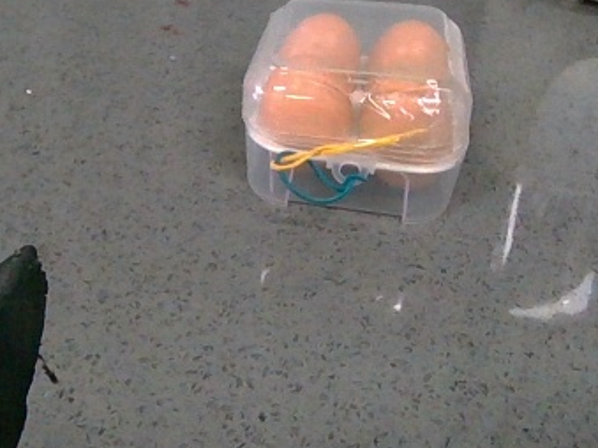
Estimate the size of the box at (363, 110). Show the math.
Physical size ~ 9.9 cm
Endpoints: (244, 100), (469, 119)
Size in the image = sqrt((469 - 244)**2 + (119 - 100)**2) = 226 px
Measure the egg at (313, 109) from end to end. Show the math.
Physical size ~ 4.0 cm
Endpoints: (260, 104), (353, 114)
Size in the image = sqrt((353 - 260)**2 + (114 - 104)**2) = 94 px
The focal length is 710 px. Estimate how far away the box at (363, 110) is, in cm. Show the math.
Depth = focal length * physical size / size in the image = 710 * 9.9 / 226 = 31.1 cm
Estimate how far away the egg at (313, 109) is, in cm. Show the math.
Depth = focal length * physical size / size in the image = 710 * 4.0 / 94 = 30.2 cm
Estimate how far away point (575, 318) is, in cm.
26.8
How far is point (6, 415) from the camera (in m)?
0.087
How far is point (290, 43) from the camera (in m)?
0.336
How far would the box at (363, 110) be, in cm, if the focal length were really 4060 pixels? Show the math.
Depth = focal length * physical size / size in the image = 4060 * 9.9 / 226 = 177.8 cm
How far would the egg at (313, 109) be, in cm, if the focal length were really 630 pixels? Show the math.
Depth = focal length * physical size / size in the image = 630 * 4.0 / 94 = 26.8 cm
